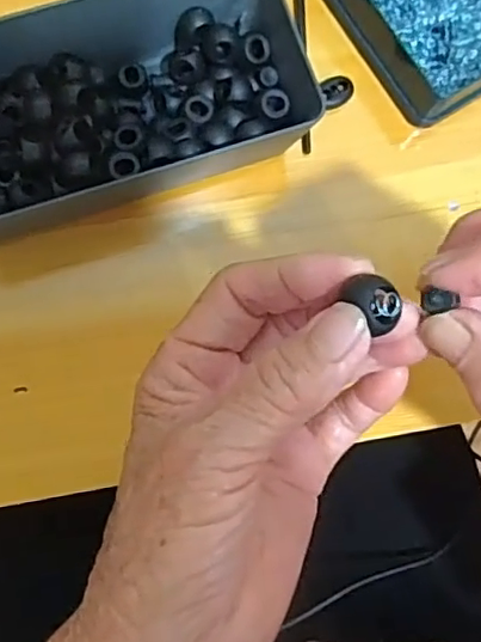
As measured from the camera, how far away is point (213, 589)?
193 mm

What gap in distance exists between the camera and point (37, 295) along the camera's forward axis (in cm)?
37.6

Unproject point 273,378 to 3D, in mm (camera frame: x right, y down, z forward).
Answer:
(9, 16, 189)

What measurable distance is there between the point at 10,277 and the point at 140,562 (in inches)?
8.78

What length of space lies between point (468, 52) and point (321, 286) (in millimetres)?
214

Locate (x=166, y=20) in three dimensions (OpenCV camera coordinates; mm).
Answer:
(-37, -150, 332)

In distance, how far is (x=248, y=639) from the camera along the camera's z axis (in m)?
0.204

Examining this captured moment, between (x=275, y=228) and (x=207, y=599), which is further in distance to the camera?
(x=275, y=228)

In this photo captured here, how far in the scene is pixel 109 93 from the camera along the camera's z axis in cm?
33.8

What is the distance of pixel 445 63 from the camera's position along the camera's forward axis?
349mm

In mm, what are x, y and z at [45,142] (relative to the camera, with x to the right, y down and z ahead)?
(-90, -83, 306)

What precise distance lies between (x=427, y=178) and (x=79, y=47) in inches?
7.46

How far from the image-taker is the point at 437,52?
350 millimetres

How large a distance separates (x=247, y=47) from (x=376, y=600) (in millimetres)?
310

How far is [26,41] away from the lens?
0.318 m

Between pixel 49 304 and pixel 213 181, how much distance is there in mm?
118

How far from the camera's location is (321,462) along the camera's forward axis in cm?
24.5

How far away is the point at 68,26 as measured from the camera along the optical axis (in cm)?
32.2

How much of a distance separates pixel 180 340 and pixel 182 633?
0.282ft
